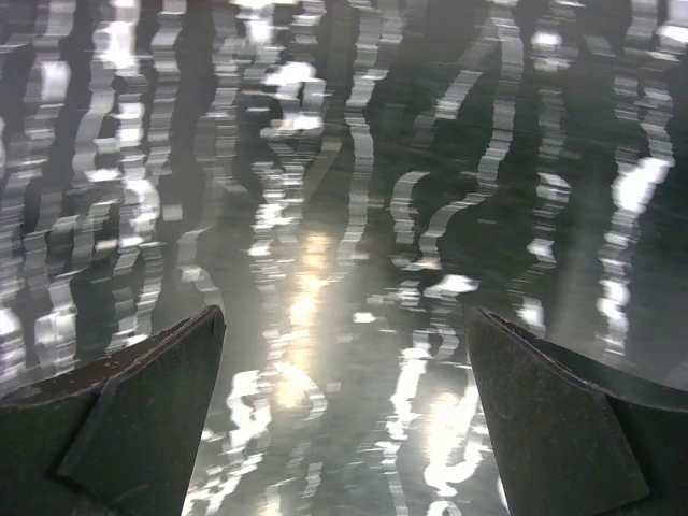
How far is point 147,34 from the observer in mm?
273

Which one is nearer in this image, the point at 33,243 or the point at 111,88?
the point at 111,88

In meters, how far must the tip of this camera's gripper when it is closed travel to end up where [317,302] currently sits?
0.106

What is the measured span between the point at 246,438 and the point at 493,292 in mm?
182

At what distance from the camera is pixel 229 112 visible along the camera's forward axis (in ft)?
0.856

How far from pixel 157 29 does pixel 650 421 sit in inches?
12.64

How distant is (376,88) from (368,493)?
23.9cm

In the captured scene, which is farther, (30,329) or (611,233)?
(30,329)

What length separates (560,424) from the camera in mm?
84

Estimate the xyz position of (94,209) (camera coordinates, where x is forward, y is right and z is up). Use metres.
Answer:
(0.295, -0.180, 0.038)

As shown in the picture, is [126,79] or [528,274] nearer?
[528,274]

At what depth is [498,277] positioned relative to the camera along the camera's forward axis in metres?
0.225

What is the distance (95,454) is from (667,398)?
101 mm

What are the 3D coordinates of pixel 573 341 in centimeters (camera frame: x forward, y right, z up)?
(21.7, 11.7, -4.1)

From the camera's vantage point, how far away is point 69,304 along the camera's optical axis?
30.8 cm

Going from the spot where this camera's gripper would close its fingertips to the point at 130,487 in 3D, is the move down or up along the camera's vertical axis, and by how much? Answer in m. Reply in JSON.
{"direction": "down", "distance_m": 0.027}

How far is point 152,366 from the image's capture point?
96mm

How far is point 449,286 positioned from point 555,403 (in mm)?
147

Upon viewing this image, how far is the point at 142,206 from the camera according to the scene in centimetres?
28.4

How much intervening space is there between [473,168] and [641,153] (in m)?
0.079

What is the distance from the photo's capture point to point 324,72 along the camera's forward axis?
0.243 meters

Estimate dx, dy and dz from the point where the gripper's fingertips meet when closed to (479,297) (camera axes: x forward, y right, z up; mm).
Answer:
(79, 73, 1)

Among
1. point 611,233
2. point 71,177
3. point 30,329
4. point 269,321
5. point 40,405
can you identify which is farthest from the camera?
point 30,329

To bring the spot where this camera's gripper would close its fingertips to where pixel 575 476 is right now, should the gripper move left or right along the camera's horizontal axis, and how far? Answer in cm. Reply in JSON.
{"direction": "right", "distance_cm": 4.5}

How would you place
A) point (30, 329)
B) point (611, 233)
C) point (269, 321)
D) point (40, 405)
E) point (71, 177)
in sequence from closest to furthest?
point (40, 405), point (611, 233), point (269, 321), point (71, 177), point (30, 329)

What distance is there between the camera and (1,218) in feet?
1.050

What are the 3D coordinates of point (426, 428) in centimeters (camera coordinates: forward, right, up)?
(24.2, 4.5, -9.5)
